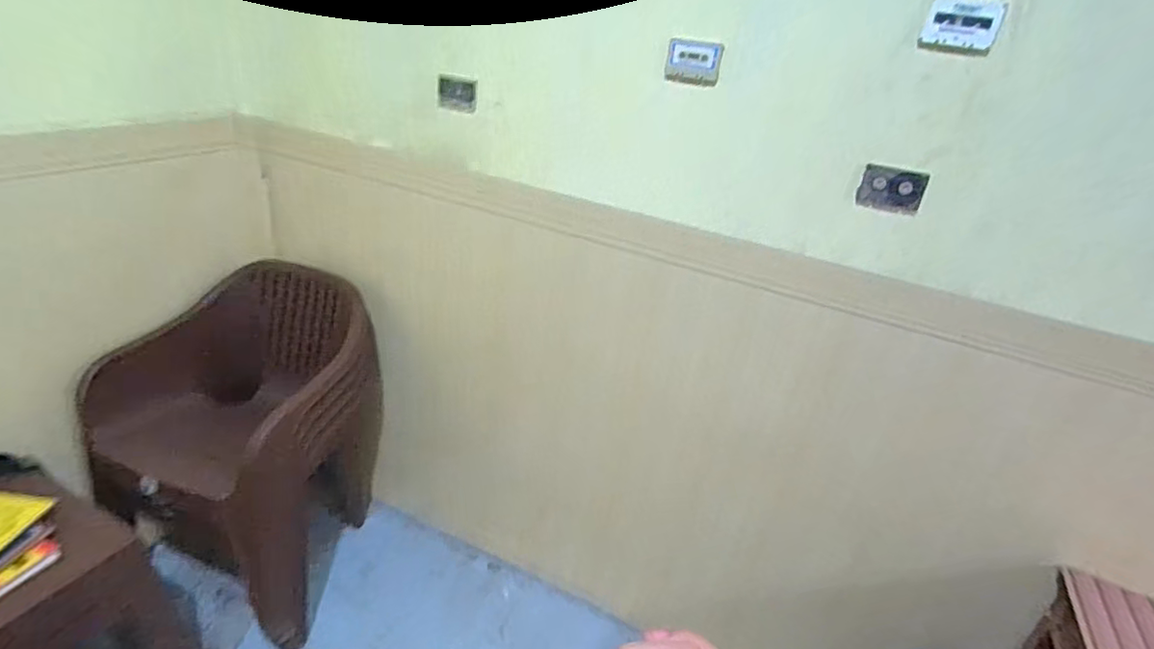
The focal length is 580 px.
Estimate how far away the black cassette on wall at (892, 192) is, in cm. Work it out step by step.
Endpoints: (859, 182), (924, 195)
Actual span ≈ 11.6 cm
Span in pixels = √((924 - 859)² + (195 - 182)²) = 66 px
Depth = focal length · actual span / span in pixels = 580 · 11.6 / 66 = 101.9 cm
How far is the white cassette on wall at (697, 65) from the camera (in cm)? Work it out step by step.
Endpoints: (666, 58), (719, 67)
Actual span ≈ 10.1 cm
Span in pixels = √((719 - 666)² + (67 - 58)²) = 54 px
Depth = focal length · actual span / span in pixels = 580 · 10.1 / 54 = 108.5 cm
